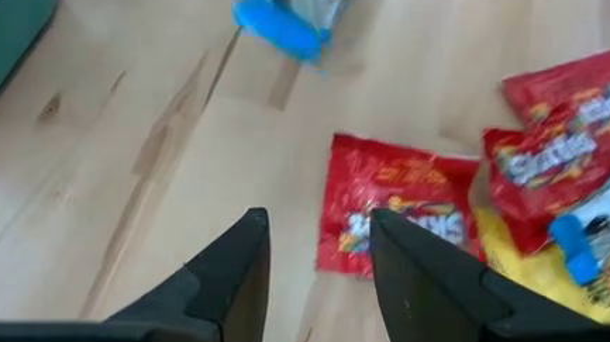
If I add a logo on one half, which half keeps it off the red wrapper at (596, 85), left or right? -> left
Viewing the camera frame through a mirror by mistake, on which side of the gripper would the red wrapper seem to be, left or right? -> left
